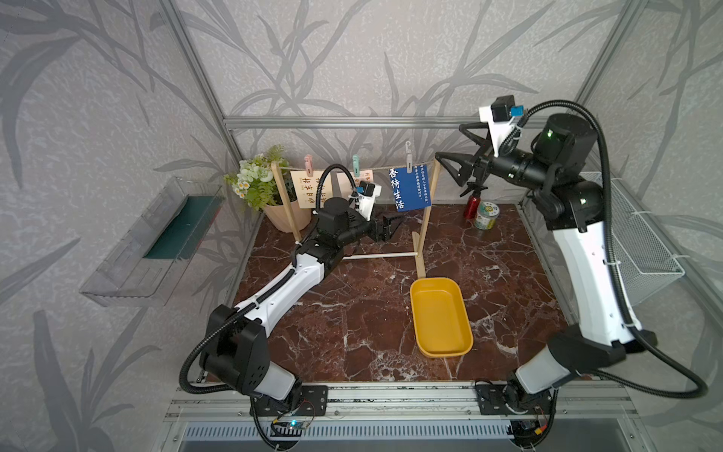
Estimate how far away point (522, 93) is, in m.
0.909
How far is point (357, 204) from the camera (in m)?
0.667
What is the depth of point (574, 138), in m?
0.388
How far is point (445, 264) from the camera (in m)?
1.033
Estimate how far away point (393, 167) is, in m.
0.712
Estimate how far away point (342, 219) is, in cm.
60.9
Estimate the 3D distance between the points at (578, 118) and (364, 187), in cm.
41.7
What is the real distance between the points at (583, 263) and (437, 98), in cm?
70.7
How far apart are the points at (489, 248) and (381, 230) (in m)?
0.580
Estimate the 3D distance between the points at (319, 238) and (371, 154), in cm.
54.8
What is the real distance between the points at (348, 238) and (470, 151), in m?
0.678
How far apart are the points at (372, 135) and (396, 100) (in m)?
0.156
